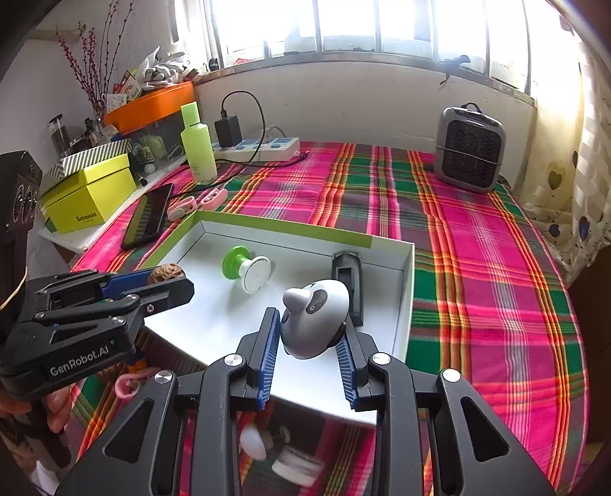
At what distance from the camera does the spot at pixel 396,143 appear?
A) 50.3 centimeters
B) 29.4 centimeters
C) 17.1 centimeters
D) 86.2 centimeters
A
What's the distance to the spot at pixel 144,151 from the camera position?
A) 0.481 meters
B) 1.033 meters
A
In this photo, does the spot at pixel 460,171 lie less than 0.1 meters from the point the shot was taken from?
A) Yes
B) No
B
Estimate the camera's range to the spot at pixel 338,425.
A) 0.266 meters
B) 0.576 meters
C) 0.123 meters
C
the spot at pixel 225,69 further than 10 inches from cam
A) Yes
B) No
A
